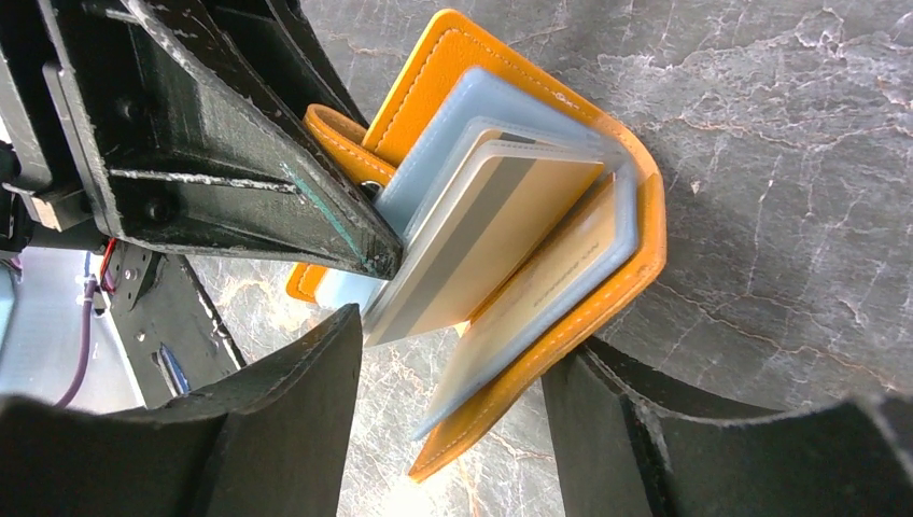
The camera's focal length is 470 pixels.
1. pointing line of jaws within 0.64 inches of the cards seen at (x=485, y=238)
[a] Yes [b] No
b
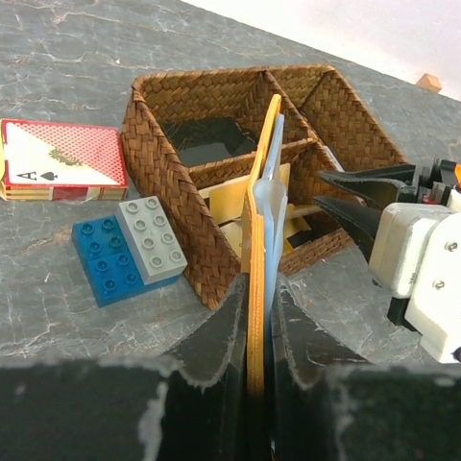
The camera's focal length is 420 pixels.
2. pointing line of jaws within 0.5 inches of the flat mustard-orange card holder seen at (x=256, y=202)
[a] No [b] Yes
a
